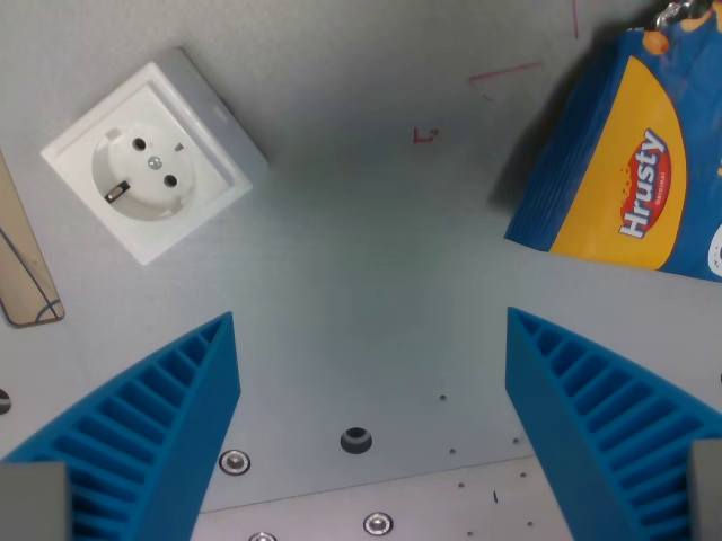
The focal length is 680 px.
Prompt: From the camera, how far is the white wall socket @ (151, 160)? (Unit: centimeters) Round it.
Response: 29 cm

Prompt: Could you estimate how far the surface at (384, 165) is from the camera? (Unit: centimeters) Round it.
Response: 33 cm

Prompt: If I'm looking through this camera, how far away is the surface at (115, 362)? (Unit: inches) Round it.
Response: 14 in

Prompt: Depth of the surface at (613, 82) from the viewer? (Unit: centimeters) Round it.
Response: 29 cm

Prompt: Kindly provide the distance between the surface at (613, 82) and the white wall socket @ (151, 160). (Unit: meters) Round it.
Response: 0.20 m

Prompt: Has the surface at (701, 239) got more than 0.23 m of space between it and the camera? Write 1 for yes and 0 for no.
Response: 1

